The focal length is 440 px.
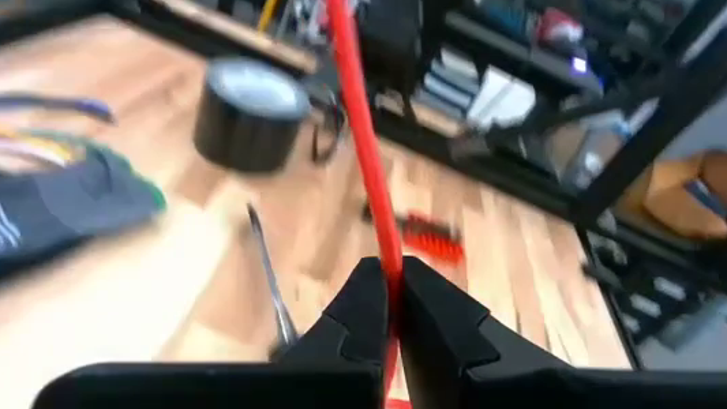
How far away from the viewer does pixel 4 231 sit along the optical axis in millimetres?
278

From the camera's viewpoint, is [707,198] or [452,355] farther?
[707,198]

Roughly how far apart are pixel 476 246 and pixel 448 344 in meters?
0.47

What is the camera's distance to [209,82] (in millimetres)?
407

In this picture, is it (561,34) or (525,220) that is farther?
(561,34)

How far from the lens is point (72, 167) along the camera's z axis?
32.9cm

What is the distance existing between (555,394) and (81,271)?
1.084ft

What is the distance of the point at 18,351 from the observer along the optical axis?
9.41 inches

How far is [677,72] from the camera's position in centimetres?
53.7

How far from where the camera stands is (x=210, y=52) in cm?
61.0

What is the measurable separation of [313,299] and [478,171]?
37.3cm

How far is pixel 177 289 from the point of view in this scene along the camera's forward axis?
0.31 meters

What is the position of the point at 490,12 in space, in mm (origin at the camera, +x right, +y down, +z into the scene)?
(264, -401, 931)

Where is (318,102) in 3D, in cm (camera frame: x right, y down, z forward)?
(-6.3, -13.9, 60.1)

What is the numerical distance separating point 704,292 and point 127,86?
2.762 ft

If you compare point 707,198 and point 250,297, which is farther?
point 707,198

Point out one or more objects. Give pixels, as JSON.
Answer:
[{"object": "red cord", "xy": [359, 116]}]

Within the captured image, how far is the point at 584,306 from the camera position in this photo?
0.51 metres
